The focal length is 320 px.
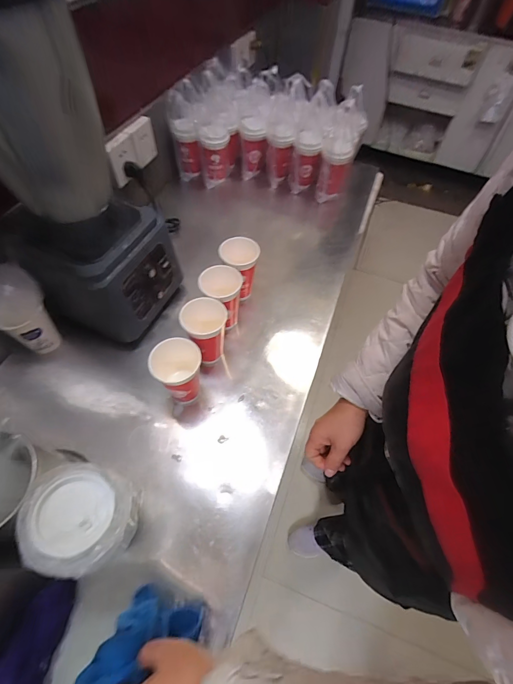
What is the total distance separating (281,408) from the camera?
0.633m

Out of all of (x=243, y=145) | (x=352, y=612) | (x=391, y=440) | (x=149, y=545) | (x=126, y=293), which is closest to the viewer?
(x=391, y=440)

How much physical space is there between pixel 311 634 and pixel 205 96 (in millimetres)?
1815

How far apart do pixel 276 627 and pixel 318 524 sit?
35.0 centimetres

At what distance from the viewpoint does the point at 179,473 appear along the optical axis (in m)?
0.593

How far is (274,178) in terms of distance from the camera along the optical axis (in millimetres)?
1122

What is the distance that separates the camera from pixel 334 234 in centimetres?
95.7

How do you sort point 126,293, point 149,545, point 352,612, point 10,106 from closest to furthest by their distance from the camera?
point 10,106
point 149,545
point 126,293
point 352,612

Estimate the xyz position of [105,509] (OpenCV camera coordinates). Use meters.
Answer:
(-0.179, 0.199, 0.385)

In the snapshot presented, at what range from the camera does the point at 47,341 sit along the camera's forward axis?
640mm

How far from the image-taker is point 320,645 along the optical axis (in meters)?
1.073

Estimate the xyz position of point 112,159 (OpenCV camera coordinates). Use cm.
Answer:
(-33.0, -42.0, 74.4)

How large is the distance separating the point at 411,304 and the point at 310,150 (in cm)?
81.1

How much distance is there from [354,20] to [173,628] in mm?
2790

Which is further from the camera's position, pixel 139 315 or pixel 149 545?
pixel 139 315

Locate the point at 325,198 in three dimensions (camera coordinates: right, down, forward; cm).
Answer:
(22.7, -47.2, 106.7)

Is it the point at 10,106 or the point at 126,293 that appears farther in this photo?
the point at 126,293

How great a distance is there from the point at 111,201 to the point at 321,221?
0.784 metres

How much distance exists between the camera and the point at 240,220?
1242 mm

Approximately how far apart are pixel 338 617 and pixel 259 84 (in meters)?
1.846

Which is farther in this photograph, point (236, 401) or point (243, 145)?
point (243, 145)

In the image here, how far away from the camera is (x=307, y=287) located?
2.655 ft

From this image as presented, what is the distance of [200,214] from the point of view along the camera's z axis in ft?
3.931
